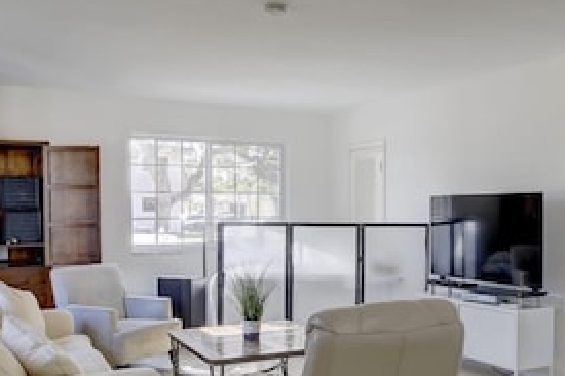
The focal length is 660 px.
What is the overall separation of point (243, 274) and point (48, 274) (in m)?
1.78

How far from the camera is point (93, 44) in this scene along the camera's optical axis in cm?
470

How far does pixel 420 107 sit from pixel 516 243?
197cm

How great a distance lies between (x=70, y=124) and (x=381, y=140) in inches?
125

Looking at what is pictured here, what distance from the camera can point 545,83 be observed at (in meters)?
5.17

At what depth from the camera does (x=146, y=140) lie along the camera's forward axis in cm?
690

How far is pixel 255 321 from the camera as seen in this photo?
14.3 feet

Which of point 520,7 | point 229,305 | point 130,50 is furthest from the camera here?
point 229,305

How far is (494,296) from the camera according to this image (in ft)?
17.2

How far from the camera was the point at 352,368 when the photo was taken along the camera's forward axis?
95.1 inches

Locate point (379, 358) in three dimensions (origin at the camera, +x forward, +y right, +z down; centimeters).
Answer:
(244, 36, 65)

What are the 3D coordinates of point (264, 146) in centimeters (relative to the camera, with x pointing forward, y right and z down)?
(758, -21, -46)

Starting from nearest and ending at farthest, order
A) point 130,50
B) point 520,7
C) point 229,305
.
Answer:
point 520,7
point 130,50
point 229,305

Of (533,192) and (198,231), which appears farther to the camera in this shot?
(198,231)

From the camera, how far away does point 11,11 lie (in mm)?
3924

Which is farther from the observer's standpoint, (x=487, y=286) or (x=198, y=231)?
(x=198, y=231)

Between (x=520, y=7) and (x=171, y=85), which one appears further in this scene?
(x=171, y=85)

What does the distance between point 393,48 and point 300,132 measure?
303cm

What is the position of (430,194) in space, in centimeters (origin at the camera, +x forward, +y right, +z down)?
(626, 141, 7)

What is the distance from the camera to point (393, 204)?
6766 mm

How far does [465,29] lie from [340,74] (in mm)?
1565

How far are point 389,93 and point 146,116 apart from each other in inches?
98.4

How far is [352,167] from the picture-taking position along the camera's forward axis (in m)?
7.54
